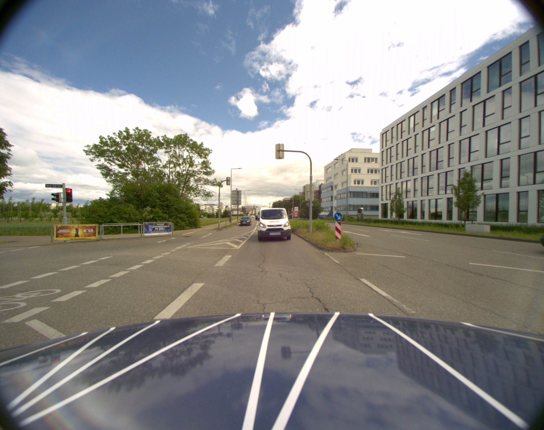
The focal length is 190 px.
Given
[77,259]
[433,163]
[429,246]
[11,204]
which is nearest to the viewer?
[77,259]

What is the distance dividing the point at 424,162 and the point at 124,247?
38.1 m

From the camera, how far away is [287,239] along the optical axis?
12.1 meters

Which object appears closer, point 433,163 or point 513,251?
point 513,251

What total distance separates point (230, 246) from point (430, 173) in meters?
31.6

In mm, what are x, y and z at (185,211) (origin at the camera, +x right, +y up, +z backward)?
(-11029, 729, -23953)

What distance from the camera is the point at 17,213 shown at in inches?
1621

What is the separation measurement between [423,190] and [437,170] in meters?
3.59

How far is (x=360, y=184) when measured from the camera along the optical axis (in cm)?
5457

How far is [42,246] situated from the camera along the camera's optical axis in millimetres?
10632

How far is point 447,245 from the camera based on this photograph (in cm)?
921

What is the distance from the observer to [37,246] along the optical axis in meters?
11.0

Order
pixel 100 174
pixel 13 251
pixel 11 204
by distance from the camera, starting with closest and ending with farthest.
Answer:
pixel 13 251 → pixel 100 174 → pixel 11 204

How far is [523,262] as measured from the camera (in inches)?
234

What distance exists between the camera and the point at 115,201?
1815 cm

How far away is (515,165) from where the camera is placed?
733 inches

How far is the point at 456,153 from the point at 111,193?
3939cm

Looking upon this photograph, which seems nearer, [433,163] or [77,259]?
[77,259]

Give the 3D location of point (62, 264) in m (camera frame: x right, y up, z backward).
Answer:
(-7.72, -1.74, -6.99)

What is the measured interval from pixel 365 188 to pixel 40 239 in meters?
59.5

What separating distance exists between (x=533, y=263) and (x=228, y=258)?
32.3 feet

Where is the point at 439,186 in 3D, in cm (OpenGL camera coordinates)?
(2316, 430, -2658)

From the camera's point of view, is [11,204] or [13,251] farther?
[11,204]
